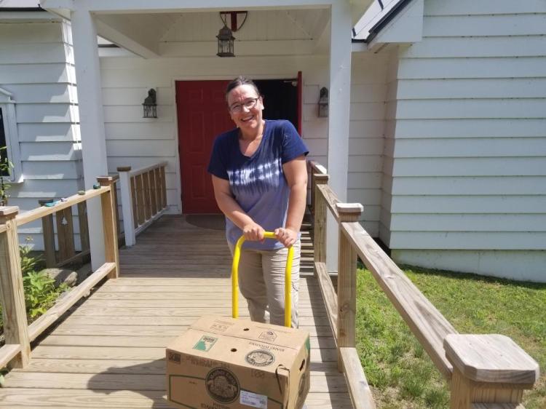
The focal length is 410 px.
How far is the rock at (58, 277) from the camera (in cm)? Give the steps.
Edge pixels: (40, 272), (77, 276)
Real size ≈ 37.6 cm
Apparent size = sqrt((77 - 40)^2 + (276 - 272)^2) = 37 px
Distance from the camera = focal length * real size / apparent size = 410 * 37.6 / 37 = 416.6 cm
